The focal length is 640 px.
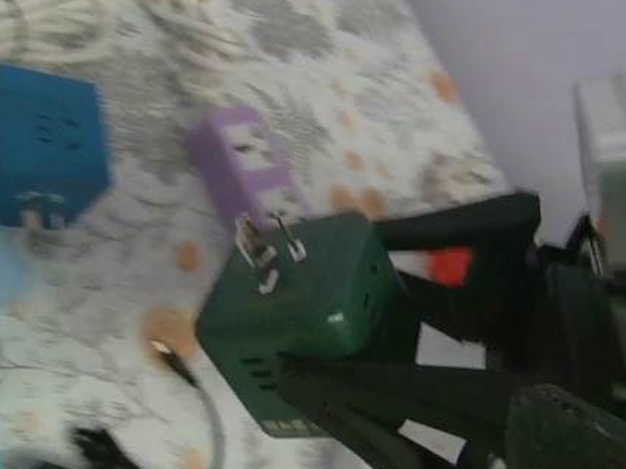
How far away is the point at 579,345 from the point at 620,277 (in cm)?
3.2

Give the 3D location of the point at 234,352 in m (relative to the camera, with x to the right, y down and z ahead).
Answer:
(-0.026, 0.038, 0.210)

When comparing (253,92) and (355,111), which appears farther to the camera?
(355,111)

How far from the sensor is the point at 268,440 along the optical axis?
381mm

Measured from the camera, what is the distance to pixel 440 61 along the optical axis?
83.8 cm

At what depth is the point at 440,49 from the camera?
83.6 cm

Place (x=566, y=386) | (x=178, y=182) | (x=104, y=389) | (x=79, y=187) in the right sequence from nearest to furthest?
(x=566, y=386) < (x=79, y=187) < (x=104, y=389) < (x=178, y=182)

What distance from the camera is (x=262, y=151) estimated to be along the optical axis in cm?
43.4

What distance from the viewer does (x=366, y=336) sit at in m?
0.209

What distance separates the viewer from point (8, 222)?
0.303 m

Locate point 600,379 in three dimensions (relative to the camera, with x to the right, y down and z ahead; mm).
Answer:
(75, 38, 191)

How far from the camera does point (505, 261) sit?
24.9cm

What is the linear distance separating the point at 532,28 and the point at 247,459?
2.004ft

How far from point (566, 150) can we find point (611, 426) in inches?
29.11

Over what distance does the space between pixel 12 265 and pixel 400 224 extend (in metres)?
0.173

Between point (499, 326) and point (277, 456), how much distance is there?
177 mm

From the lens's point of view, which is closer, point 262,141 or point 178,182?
point 178,182

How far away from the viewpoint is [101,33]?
1.250 feet

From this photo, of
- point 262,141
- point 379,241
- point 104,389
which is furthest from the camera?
point 262,141

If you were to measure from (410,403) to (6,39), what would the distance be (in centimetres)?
27.8

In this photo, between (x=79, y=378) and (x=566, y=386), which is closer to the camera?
(x=566, y=386)

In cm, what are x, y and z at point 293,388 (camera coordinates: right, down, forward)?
(-0.7, 4.8, 20.5)

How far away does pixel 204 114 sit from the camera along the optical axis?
0.417 m
